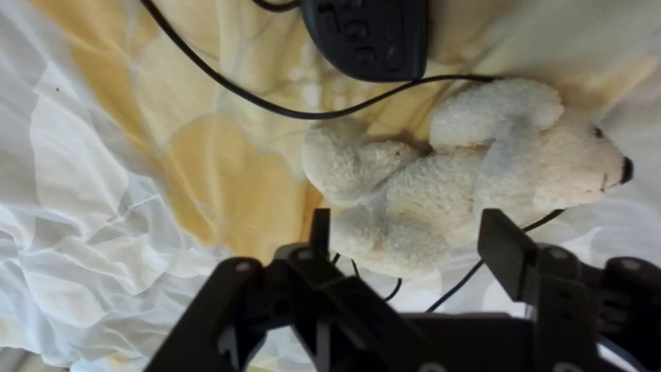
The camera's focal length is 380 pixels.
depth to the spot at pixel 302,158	27.0 cm
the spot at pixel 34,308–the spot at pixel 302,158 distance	51.2 cm
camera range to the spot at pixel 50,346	61.9 cm
